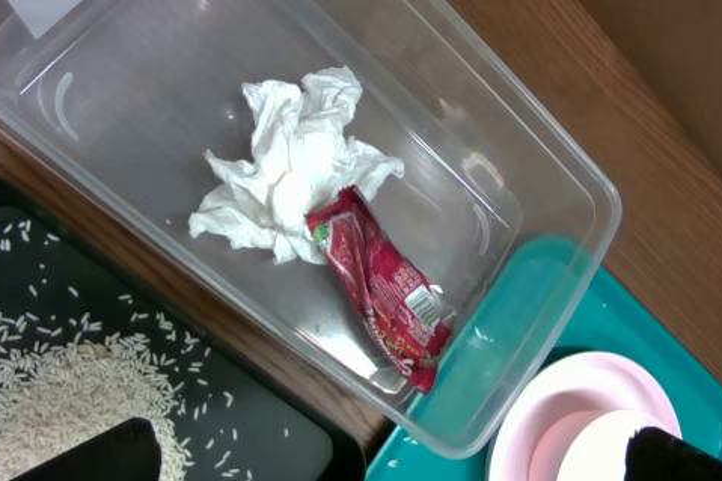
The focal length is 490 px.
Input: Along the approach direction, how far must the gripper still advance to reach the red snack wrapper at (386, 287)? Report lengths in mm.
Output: 203 mm.
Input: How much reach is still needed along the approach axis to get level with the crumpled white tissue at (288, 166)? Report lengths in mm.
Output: 201 mm.
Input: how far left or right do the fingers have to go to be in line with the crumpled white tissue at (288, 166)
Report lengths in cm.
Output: Left: 5.9 cm.
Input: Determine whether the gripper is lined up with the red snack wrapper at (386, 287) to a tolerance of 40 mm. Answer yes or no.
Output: No.
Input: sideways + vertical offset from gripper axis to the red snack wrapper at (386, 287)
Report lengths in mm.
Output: Left: 5 mm / down: 72 mm.
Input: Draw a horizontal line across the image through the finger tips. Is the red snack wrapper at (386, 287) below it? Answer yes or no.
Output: No.
